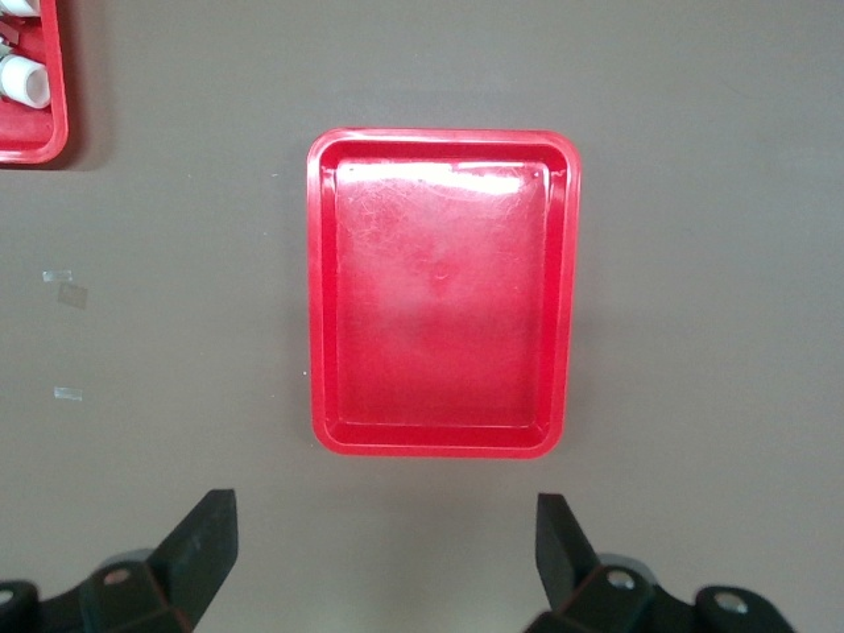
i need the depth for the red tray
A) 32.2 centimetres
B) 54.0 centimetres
B

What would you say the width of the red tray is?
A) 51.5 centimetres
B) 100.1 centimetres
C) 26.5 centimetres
C

